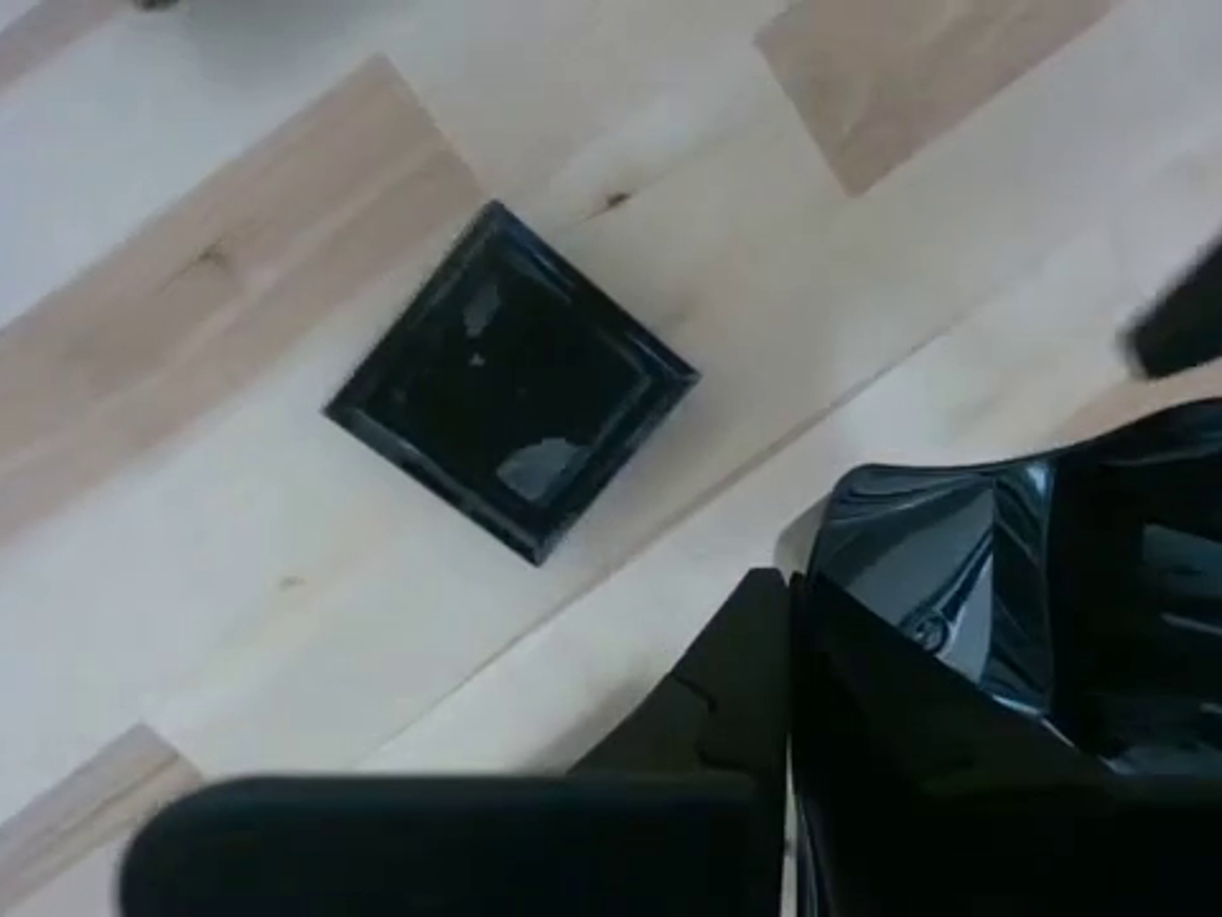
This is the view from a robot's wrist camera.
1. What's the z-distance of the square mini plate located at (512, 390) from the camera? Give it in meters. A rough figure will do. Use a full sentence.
The range from the camera to the square mini plate located at (512, 390) is 0.20 m.
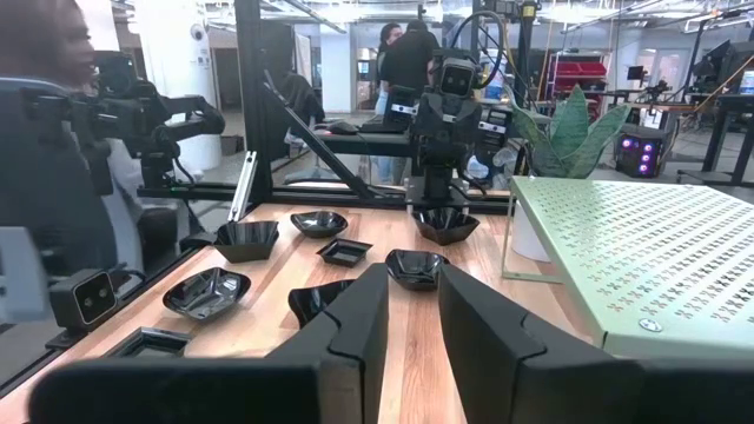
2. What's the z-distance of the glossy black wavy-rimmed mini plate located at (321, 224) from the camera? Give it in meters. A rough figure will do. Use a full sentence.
The range from the camera to the glossy black wavy-rimmed mini plate located at (321, 224) is 0.64 m.
